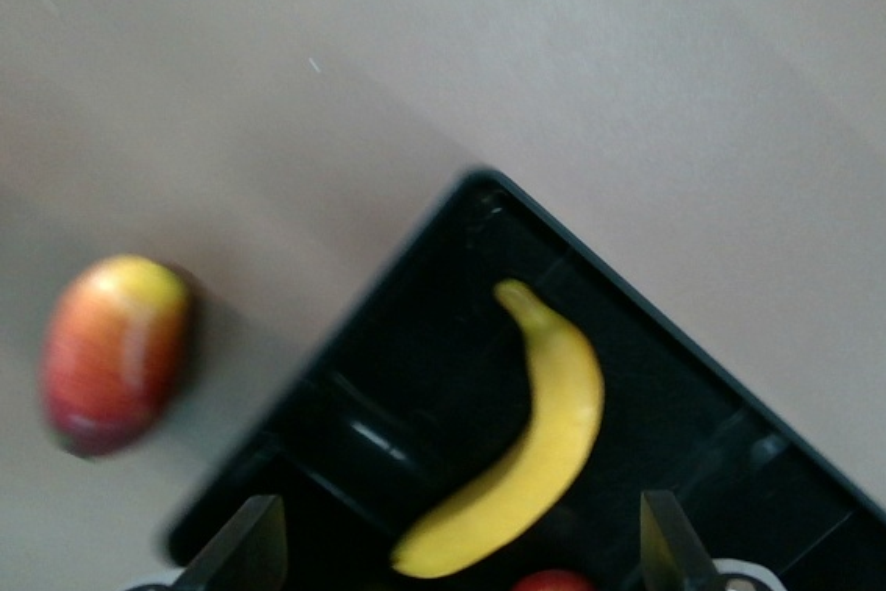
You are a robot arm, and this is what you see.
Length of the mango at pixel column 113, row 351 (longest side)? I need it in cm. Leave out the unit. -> 11.3
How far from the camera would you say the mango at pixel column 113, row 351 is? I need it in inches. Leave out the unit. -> 12.6
